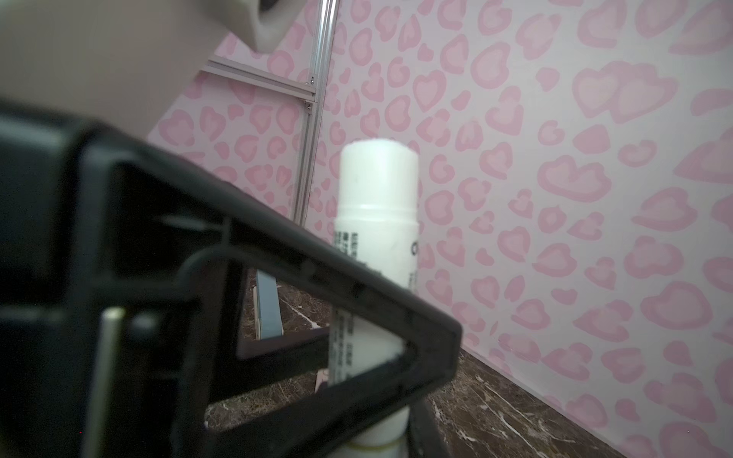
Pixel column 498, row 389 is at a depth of 477 millimetres.
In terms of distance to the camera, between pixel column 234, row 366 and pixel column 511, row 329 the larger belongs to pixel column 511, row 329.
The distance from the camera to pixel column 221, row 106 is 537 millimetres.
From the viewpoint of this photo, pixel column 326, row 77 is 682 millimetres away.
